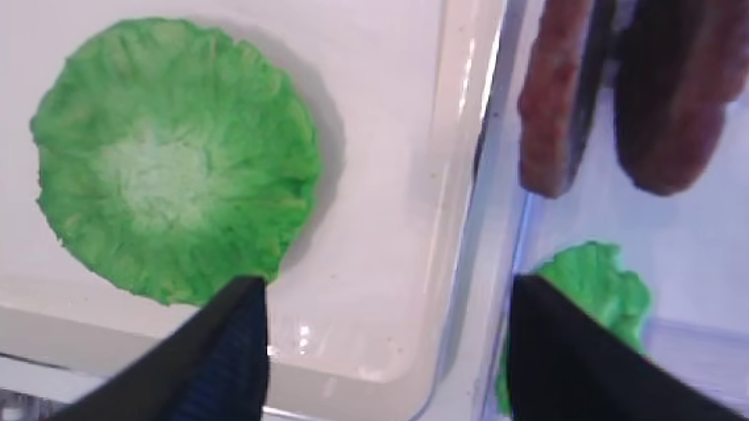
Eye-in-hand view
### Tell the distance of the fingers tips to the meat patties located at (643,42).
The Euclidean distance from the gripper fingertips to the meat patties located at (643,42) is 14.0 centimeters.

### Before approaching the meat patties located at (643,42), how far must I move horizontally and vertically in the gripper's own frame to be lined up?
To line the gripper up with the meat patties located at (643,42) in its own frame, it should move 8.3 centimeters right and 3.4 centimeters up.

